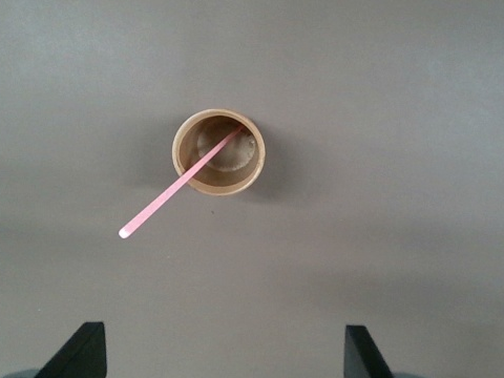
Query: Question for the scene: gripper goes 100mm ahead in its facing direction — is the chopstick at (x=180, y=184) still beyond it? Format: JSON
Result: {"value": true}
Query: To get my fingers lined up with the chopstick at (x=180, y=184), which way and how far do I move sideways? Give it in mm. Format: JSON Use signs: + is right.
Result: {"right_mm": -49}
